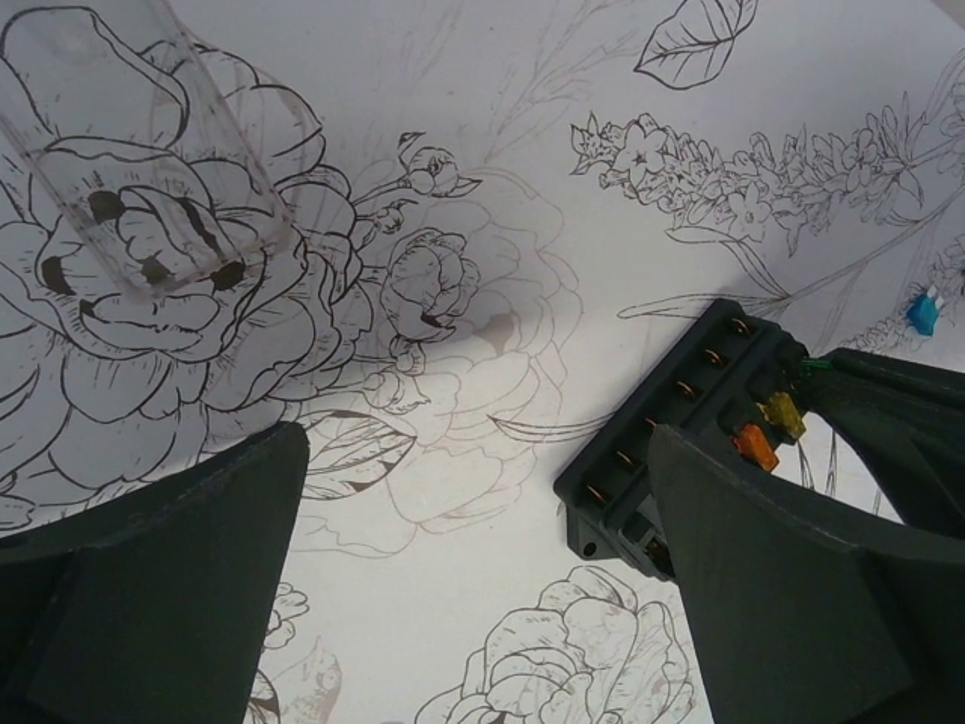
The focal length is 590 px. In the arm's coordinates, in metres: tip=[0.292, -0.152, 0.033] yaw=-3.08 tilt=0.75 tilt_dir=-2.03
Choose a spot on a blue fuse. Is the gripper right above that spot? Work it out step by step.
Blue fuse: pixel (923, 312)
Spot straight below the gripper: (420, 402)
Gap right in the picture ≈ 0.242 m
Gap up in the picture ≈ 0.011 m
Picture right, in the arm's axes = (cos(yaw), sin(yaw)) = (cos(-3.08), sin(-3.08)) = (-0.998, -0.062)
Picture up, in the arm's axes = (-sin(yaw), cos(yaw)) = (0.062, -0.998)
Move = gap right × picture right + gap up × picture up = 0.242 × (-0.998, -0.062) + 0.011 × (0.062, -0.998) = (-0.241, -0.026) m
New position = tip + move = (0.292, -0.152) + (-0.241, -0.026) = (0.051, -0.178) m
Distance to move = √((-0.241)² + (-0.026)²) = 0.242 m
Lined up (within 0.02 m)? 0.242 ≥ 0.02, so no
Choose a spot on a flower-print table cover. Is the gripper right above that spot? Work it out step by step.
Flower-print table cover: pixel (520, 187)
Spot straight below the gripper: (420, 402)
Gap right in the picture ≈ 0.033 m
Gap up in the picture ≈ 0.062 m
Picture right, in the arm's axes = (cos(yaw), sin(yaw)) = (cos(-3.08), sin(-3.08)) = (-0.998, -0.062)
Picture up, in the arm's axes = (-sin(yaw), cos(yaw)) = (0.062, -0.998)
Move = gap right × picture right + gap up × picture up = 0.033 × (-0.998, -0.062) + 0.062 × (0.062, -0.998) = (-0.029, -0.064) m
New position = tip + move = (0.292, -0.152) + (-0.029, -0.064) = (0.263, -0.216) m
Distance to move = √((-0.029)² + (-0.064)²) = 0.070 m
Lined up (within 0.02 m)? 0.070 ≥ 0.02, so no
